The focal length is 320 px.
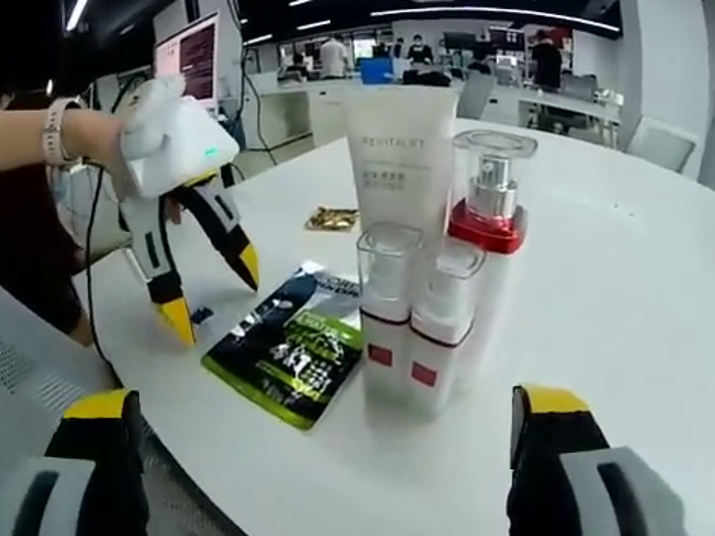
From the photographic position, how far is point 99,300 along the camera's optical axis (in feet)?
1.009

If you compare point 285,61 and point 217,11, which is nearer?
point 217,11

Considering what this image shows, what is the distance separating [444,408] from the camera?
198 millimetres

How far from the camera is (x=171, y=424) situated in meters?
0.187

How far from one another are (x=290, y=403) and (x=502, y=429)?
146 mm

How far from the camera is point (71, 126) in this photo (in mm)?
153

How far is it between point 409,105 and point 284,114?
3672 mm

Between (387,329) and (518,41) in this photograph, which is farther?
(518,41)

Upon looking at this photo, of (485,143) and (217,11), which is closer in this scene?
(485,143)

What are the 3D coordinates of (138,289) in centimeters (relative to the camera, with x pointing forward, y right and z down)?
(32.3, -26.4, 3.0)

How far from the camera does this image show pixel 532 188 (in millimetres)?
487

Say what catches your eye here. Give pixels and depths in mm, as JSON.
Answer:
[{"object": "red collar", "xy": [488, 233], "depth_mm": 138}, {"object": "white tube", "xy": [394, 176], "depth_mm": 154}]

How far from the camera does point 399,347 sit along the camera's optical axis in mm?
169

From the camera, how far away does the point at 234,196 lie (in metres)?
0.540

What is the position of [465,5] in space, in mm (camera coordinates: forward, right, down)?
(3534, 1835, -4030)

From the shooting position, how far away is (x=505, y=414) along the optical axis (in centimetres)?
18.7

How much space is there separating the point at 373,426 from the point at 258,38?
19.343 feet

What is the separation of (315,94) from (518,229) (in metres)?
3.056
